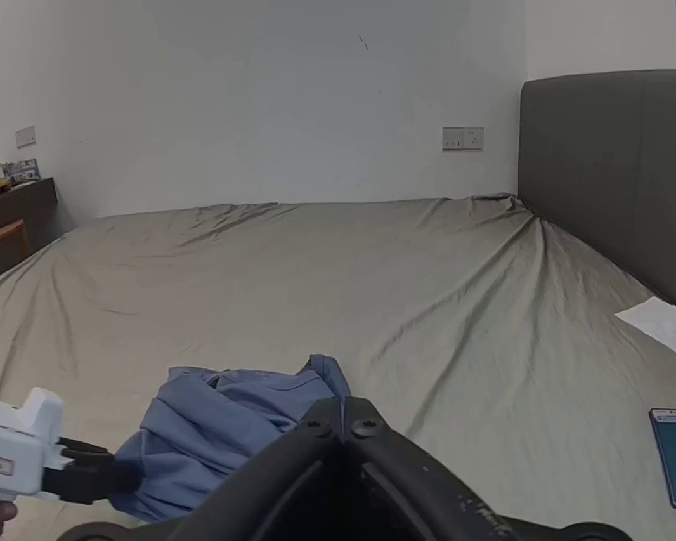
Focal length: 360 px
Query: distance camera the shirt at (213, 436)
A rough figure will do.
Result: 36 centimeters
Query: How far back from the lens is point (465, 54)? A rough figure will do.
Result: 119 centimeters
